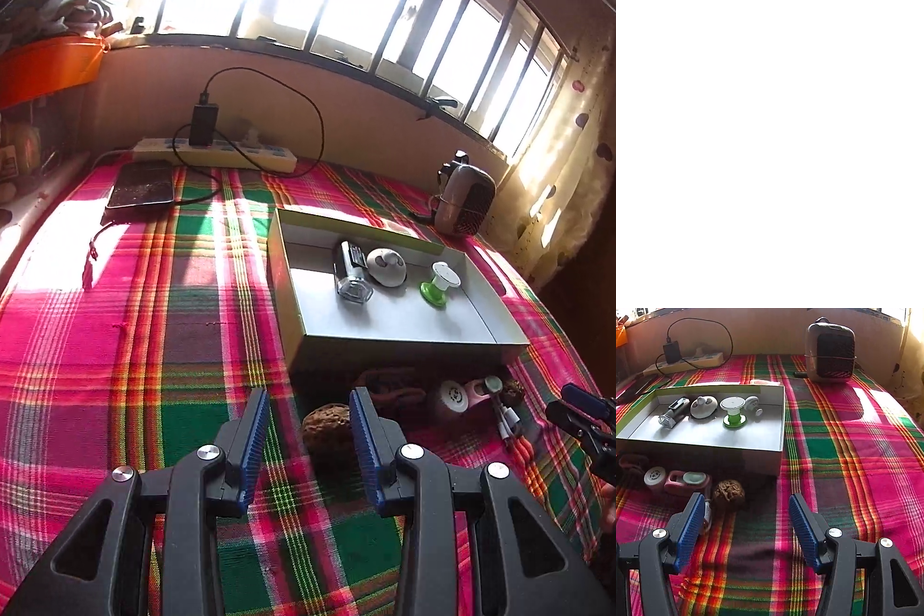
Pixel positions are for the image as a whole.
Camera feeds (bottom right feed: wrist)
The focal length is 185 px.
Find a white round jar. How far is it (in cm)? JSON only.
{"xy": [656, 478], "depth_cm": 17.6}
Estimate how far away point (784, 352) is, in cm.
54.8
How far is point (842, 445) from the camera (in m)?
0.22
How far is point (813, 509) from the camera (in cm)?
15.9
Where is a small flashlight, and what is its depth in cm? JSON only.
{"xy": [673, 414], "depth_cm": 26.5}
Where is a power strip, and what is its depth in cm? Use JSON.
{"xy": [698, 362], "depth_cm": 47.0}
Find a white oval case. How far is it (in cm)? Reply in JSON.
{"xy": [703, 407], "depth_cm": 27.3}
